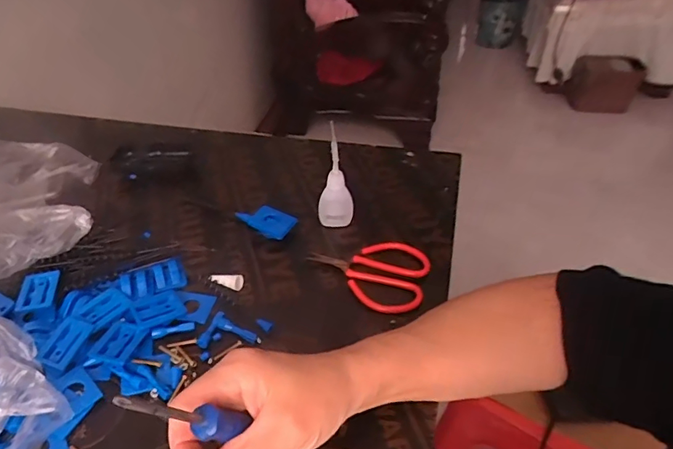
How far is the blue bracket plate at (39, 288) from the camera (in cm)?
45.6
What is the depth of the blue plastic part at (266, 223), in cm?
52.4
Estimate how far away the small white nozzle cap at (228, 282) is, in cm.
46.2
